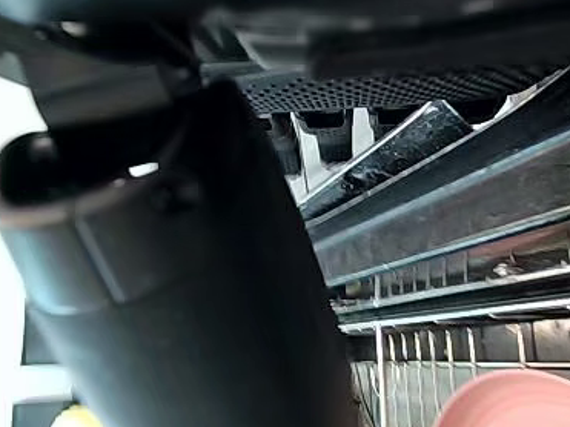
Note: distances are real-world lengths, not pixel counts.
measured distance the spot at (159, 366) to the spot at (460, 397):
27.9 cm.
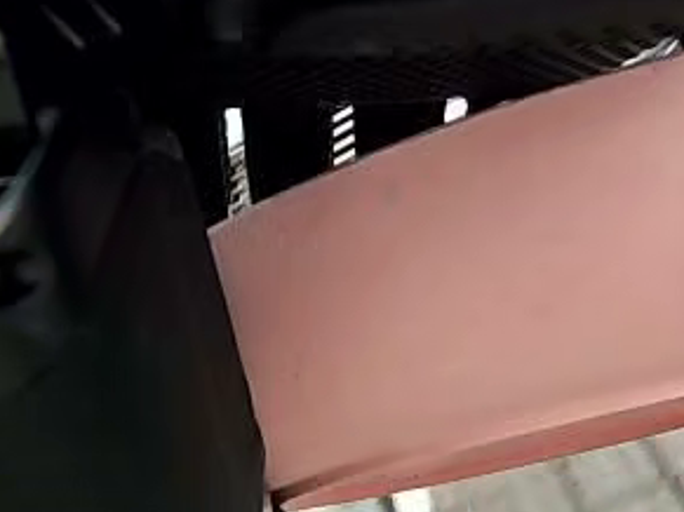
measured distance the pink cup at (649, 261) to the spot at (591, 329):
1.0 cm.
